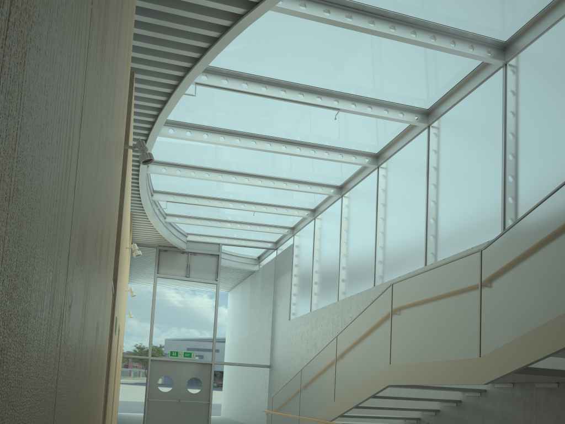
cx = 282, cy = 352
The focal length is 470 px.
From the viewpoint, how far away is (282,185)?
10.8 metres

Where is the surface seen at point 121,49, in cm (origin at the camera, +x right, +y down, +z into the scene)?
(-73, -138, 213)

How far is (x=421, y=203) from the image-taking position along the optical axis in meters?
8.07

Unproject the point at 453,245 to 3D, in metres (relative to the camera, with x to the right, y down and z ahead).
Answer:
(2.62, -1.64, 7.18)

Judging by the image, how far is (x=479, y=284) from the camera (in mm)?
4311

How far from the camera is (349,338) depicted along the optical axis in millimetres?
6772

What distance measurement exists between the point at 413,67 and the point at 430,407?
506cm

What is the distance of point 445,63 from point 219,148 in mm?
4415

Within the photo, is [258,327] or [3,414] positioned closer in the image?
[3,414]

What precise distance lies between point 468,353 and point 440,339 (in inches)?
17.8

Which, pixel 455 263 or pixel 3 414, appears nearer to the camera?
pixel 3 414

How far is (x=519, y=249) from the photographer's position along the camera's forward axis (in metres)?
3.90

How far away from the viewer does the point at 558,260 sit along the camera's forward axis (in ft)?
11.6

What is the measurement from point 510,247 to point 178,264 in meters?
12.4

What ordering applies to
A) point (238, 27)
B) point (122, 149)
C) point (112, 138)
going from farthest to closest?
point (238, 27)
point (122, 149)
point (112, 138)

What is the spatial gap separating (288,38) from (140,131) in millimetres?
2839

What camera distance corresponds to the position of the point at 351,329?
6731mm

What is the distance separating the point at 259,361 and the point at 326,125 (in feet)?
28.2

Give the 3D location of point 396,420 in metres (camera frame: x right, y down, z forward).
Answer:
(2.00, 1.20, 8.24)

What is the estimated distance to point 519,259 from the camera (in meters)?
3.89

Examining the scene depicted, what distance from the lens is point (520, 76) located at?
20.2 feet

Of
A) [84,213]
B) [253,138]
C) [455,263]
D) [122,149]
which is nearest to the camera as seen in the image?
[84,213]

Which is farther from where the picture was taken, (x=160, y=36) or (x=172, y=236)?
(x=172, y=236)
